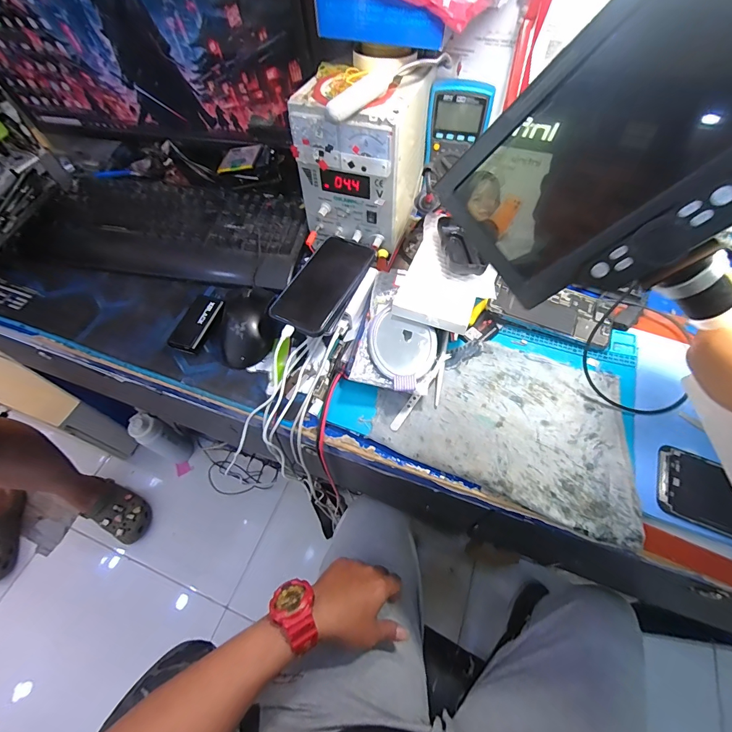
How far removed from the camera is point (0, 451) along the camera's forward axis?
3.007ft

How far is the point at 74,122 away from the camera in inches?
26.61

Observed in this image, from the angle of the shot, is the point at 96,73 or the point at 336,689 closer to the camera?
the point at 336,689

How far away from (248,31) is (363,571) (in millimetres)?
728

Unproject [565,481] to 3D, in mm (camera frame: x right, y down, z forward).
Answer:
(214, 123, 396)

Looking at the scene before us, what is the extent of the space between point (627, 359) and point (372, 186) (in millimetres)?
397

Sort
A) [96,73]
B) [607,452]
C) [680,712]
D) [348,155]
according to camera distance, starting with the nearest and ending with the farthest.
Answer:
[607,452], [348,155], [96,73], [680,712]

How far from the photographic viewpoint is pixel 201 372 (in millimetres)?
502

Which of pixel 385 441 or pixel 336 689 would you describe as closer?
pixel 385 441

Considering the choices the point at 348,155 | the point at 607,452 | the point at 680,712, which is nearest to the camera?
the point at 607,452

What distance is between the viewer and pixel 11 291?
0.59 meters

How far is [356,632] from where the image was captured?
0.45 meters

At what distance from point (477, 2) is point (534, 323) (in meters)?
0.36

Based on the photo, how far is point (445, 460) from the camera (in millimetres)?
412

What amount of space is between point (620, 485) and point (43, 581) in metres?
1.66

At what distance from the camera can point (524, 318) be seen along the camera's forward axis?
19.45 inches

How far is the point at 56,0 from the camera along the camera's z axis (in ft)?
1.65

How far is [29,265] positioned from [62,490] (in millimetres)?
726

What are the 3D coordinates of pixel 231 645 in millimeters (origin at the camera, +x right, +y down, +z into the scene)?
(-143, 298, 410)

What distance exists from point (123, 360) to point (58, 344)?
0.414 ft

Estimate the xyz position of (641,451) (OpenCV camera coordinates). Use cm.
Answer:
(30.5, 9.4, 40.5)

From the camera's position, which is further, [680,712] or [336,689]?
[680,712]

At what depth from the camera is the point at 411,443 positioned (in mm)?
427
